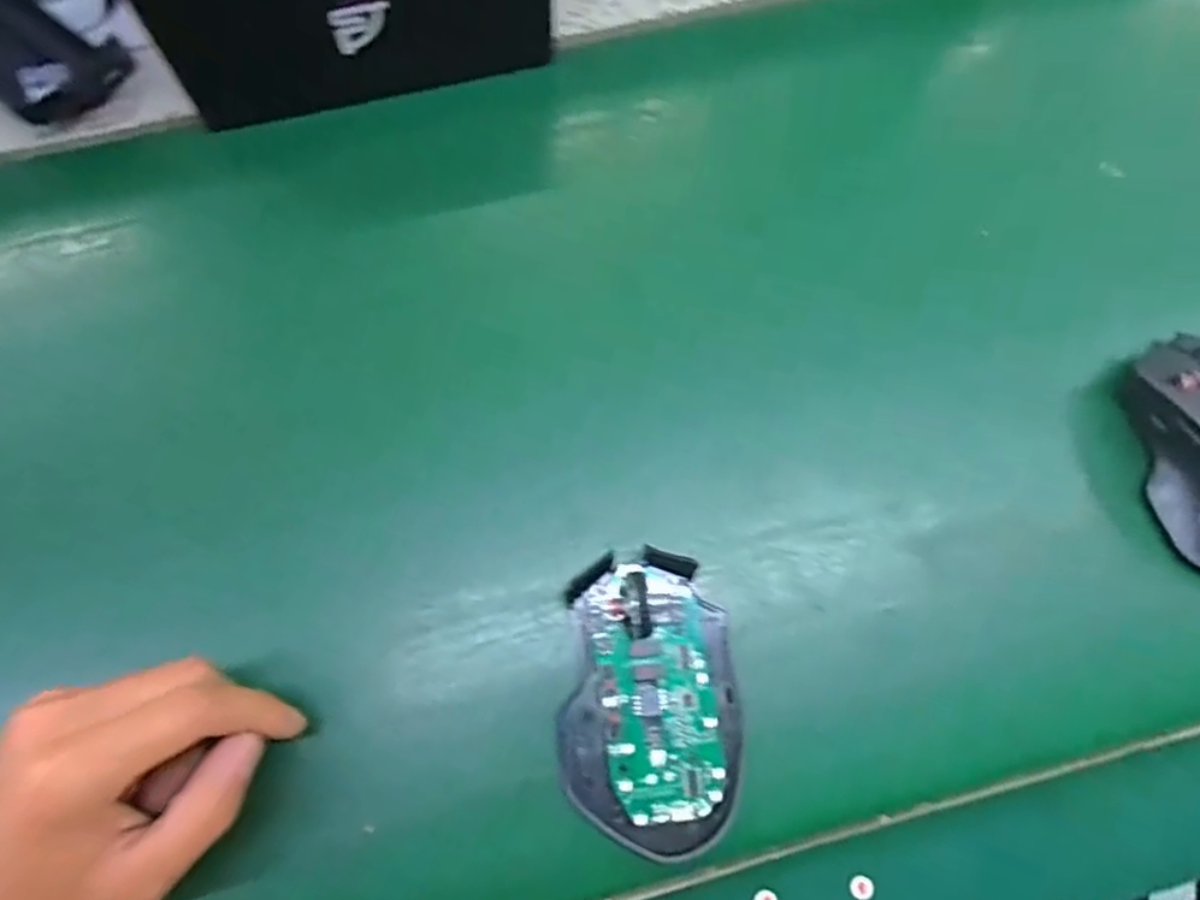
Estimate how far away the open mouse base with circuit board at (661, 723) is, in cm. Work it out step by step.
Edge pixels: (649, 545), (649, 859)
Real span ≈ 12.8 cm
Span in the image = 859 − 545 = 314 px
Focal length ≈ 740 px
Depth = focal length × real span ÷ span in the image = 740 × 12.8 ÷ 314 = 30.2 cm
